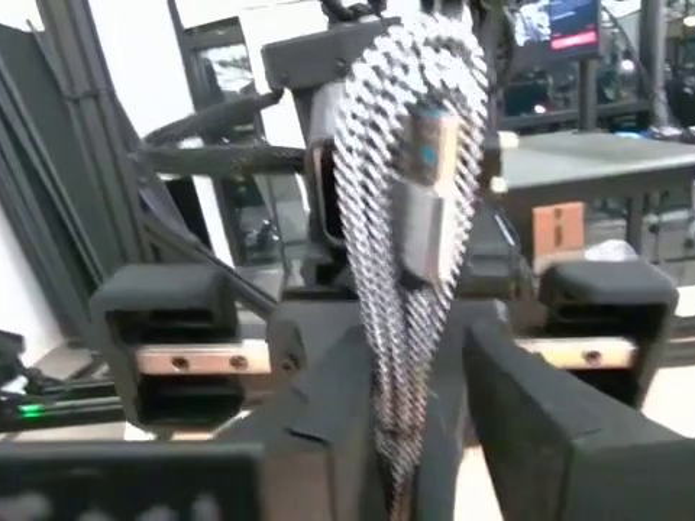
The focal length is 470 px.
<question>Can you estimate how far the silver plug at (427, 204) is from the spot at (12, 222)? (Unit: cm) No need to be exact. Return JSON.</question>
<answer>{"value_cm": 281}</answer>
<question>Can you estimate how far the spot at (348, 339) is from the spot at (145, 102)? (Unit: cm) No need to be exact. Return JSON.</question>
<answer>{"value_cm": 308}</answer>
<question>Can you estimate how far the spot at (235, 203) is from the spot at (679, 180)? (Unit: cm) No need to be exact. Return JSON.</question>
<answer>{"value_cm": 307}</answer>
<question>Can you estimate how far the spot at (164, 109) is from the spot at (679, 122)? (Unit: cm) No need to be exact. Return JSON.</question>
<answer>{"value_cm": 289}</answer>
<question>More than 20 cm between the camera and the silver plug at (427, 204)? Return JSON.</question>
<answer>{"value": false}</answer>
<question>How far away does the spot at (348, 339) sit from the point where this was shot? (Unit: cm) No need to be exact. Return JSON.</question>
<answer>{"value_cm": 9}</answer>
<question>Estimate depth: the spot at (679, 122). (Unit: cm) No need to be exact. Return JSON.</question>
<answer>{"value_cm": 235}</answer>
